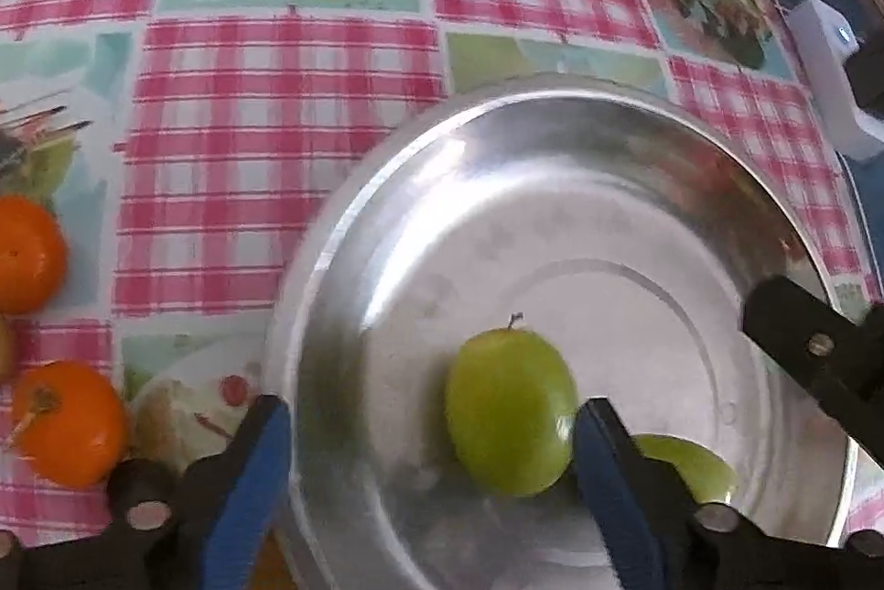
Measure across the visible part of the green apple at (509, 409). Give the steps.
True size ≈ 4.9 cm
Opposite edges: (497, 491), (521, 328)
Apparent size = √((521 − 497)² + (491 − 328)²) = 165 px
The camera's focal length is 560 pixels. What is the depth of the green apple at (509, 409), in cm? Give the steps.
Distance = focal length × true size / apparent size = 560 × 4.9 / 165 = 16.6 cm
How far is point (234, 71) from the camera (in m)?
0.198
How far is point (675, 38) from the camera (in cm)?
26.7
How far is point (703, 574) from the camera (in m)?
0.064
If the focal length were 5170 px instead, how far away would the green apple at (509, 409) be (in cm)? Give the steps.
Distance = focal length × true size / apparent size = 5170 × 4.9 / 165 = 153.5 cm
